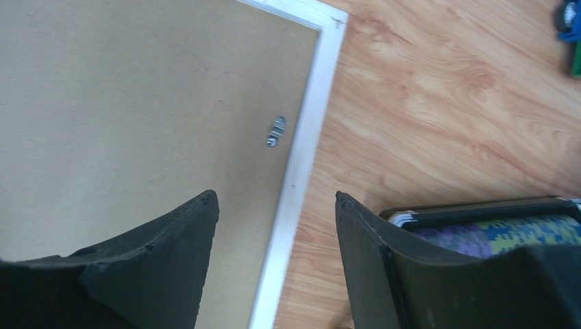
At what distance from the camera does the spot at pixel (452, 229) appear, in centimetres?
23.4 cm
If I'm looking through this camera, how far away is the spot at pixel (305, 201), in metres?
0.238 m
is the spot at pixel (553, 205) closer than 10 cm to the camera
no
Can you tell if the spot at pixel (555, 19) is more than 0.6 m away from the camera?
no
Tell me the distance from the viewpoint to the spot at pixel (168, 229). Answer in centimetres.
9.3 cm
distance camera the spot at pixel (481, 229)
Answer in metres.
0.235 m
